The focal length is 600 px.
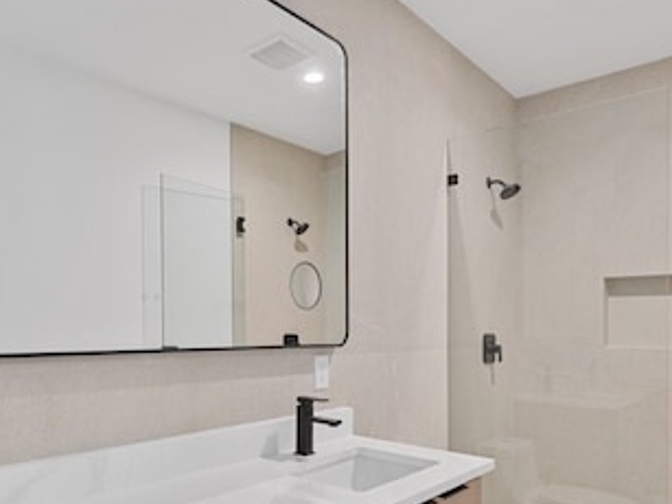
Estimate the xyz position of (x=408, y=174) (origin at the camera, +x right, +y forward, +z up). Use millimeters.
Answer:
(275, 2544, 297)

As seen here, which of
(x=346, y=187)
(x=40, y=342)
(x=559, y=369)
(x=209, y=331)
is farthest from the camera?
(x=559, y=369)

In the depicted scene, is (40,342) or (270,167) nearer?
(40,342)

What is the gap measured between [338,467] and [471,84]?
6.82 feet

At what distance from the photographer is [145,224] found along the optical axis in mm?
1465

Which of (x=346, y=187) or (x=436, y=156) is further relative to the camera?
(x=436, y=156)

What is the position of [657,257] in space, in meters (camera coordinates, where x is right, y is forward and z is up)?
(1.43, 2.91, -0.05)

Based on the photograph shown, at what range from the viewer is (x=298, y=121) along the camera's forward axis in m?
1.98

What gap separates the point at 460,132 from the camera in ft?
9.81

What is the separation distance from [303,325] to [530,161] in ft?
5.35

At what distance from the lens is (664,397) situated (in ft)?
8.38

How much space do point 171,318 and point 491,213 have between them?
1930 mm

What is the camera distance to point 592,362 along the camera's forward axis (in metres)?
2.64

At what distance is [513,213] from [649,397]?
103 centimetres

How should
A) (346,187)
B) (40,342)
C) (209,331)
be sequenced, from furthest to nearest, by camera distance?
(346,187) → (209,331) → (40,342)

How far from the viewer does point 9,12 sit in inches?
49.9

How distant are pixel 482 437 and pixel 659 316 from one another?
893 mm

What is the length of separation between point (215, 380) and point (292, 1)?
3.99 ft

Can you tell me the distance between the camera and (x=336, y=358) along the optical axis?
6.72 feet

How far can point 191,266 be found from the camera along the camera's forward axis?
1.57 metres

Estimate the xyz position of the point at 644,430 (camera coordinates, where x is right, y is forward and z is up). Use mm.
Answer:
(1261, 2559, -751)

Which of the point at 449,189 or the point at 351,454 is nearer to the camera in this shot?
the point at 351,454

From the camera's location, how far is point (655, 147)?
2726 millimetres
